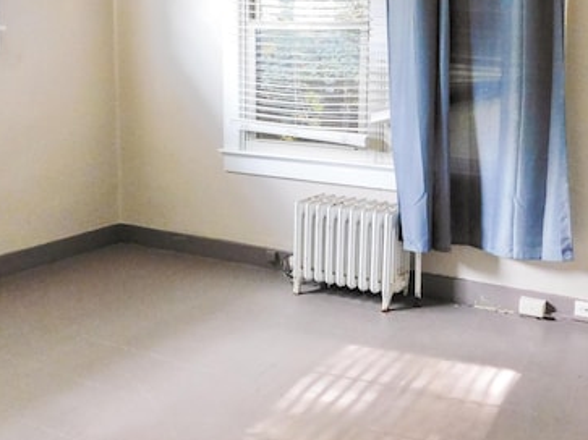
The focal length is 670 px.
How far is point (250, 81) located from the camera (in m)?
4.10

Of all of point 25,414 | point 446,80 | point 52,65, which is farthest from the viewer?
point 52,65

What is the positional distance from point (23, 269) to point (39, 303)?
0.58 metres

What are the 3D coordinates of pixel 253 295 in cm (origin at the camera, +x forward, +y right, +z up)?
(383, -22, -42)

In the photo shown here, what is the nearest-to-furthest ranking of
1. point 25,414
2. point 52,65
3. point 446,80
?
point 25,414 < point 446,80 < point 52,65

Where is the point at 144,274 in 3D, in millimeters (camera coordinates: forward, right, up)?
(4208, -895, -321)

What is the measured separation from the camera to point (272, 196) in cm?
420

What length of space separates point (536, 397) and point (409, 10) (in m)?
1.92

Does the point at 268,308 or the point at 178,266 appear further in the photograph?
the point at 178,266

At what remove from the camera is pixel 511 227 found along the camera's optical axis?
3.27 metres

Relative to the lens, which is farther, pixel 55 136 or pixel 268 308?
pixel 55 136

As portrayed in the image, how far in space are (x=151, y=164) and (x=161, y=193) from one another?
0.21 m

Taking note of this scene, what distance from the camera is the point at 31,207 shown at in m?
4.23

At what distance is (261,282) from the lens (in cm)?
405

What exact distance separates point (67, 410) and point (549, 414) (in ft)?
5.95

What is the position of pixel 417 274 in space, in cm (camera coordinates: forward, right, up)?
(364, 68, -29)

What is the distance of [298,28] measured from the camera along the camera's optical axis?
12.5 ft

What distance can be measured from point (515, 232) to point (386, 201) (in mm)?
787

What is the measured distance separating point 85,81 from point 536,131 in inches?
114

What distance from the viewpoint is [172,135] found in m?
4.51

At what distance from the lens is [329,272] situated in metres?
3.74

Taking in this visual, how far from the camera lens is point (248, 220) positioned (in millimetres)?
4323

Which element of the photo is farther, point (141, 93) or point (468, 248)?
point (141, 93)
